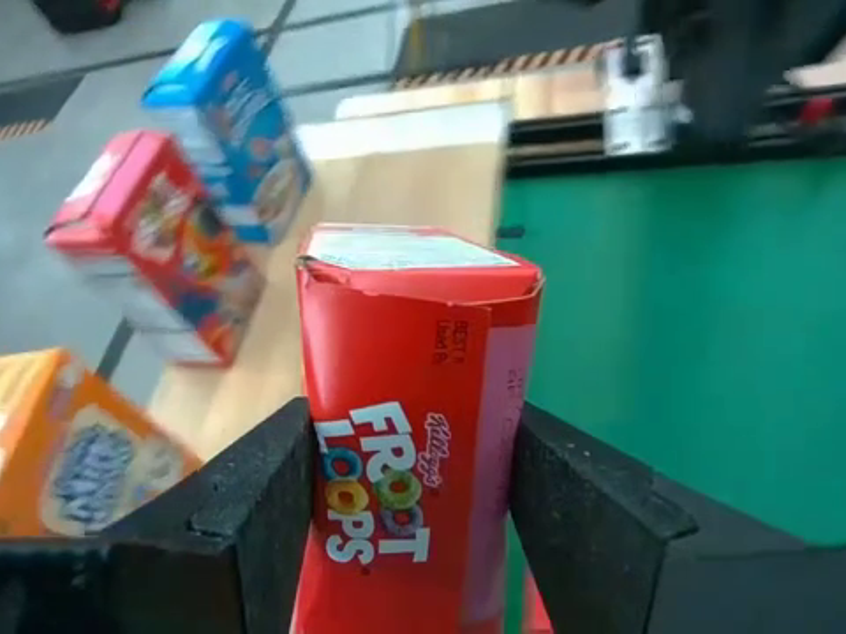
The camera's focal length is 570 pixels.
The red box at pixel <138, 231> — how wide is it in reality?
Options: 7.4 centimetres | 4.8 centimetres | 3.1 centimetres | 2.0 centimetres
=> 7.4 centimetres
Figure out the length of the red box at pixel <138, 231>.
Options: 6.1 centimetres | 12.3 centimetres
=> 12.3 centimetres
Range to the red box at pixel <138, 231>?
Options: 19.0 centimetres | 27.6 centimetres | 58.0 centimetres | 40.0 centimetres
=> 27.6 centimetres
